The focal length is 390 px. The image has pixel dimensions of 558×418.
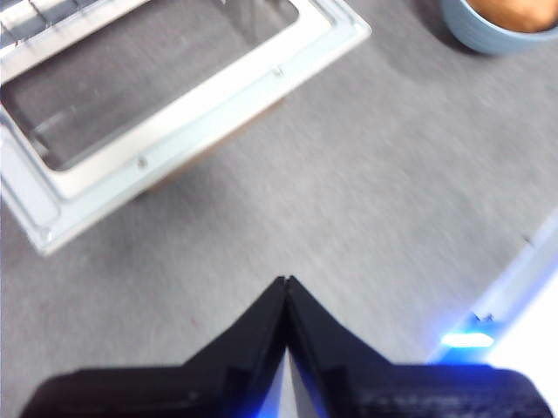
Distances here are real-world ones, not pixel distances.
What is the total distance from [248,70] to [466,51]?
0.217m

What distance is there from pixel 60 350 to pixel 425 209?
299 millimetres

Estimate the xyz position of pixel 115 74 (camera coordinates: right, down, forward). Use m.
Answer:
(-0.144, -0.115, 0.338)

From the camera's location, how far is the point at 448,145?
1.145 ft

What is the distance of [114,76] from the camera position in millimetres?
338

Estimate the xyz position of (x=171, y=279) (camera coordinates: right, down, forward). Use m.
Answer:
(-0.087, 0.054, 0.302)

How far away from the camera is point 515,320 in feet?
1.044

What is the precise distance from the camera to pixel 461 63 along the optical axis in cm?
37.1

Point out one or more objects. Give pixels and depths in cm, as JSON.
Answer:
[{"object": "open door", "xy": [173, 131], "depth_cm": 28.2}]

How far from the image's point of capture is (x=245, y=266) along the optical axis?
30.9 centimetres

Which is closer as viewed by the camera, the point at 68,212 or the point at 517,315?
the point at 68,212

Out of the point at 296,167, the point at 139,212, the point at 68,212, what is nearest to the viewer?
the point at 68,212

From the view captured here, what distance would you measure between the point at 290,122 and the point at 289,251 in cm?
11.2

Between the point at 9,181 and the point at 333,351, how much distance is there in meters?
0.269

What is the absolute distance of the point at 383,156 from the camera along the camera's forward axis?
1.121 ft

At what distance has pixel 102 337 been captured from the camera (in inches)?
11.33

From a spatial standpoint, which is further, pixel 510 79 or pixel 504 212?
pixel 510 79

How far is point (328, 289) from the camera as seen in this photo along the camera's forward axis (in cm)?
31.0
